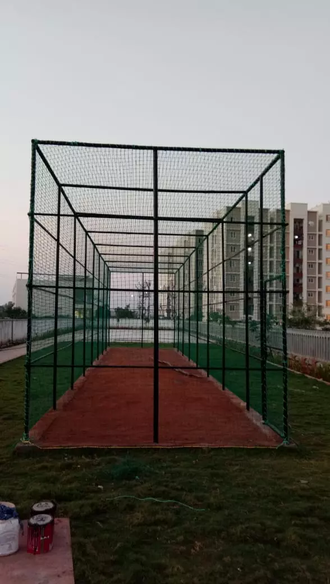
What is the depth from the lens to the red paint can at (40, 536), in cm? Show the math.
Opposite edges: (41, 514), (39, 554)
Actual size across the view ≈ 25.1 cm
Apparent size = √((41 - 39)² + (554 - 514)²) = 40 px
Focal length ≈ 420 px
Distance from the camera = focal length · actual size / apparent size = 420 · 25.1 / 40 = 263.6 cm
